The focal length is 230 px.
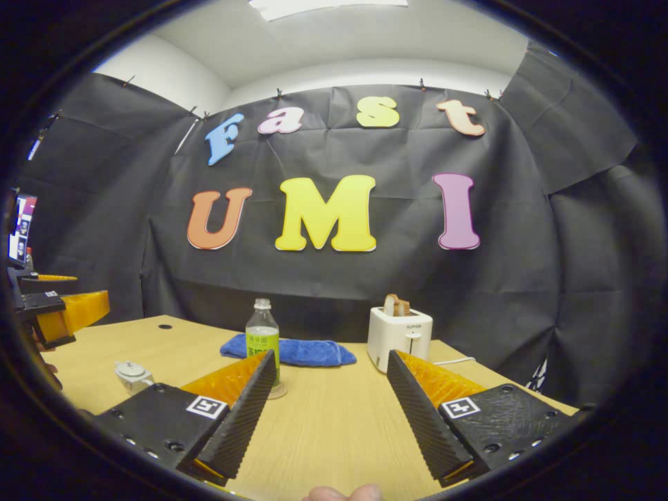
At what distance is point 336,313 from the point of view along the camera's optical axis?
27.57 inches

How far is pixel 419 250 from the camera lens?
67.2 cm

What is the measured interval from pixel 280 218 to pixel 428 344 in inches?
26.66

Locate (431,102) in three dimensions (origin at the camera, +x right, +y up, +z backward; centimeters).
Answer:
(51.0, 89.3, -84.6)

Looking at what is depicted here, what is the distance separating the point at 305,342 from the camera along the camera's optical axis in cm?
63.0

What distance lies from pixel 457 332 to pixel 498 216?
0.475 m

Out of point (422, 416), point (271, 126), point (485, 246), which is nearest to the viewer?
point (422, 416)

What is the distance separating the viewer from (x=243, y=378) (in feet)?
0.315

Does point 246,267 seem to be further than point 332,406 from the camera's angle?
Yes

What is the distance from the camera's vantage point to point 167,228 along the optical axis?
938 millimetres

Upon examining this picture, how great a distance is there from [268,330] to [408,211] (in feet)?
1.969

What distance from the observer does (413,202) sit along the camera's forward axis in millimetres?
722

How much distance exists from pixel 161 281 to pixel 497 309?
57.82 inches

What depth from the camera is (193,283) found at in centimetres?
81.9

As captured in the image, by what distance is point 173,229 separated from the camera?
924 mm

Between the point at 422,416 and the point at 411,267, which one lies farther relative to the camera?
the point at 411,267

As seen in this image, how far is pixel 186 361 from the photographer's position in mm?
403

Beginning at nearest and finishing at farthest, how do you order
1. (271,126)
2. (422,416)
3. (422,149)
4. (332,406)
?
(422,416), (332,406), (422,149), (271,126)

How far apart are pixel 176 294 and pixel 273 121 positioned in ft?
3.680

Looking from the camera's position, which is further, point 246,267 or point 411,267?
point 246,267

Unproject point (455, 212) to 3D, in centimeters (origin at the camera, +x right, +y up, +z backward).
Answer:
(39.8, 14.4, -64.6)

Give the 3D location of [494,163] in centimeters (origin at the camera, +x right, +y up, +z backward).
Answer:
(63.5, 39.7, -65.2)

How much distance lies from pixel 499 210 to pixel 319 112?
3.237 feet
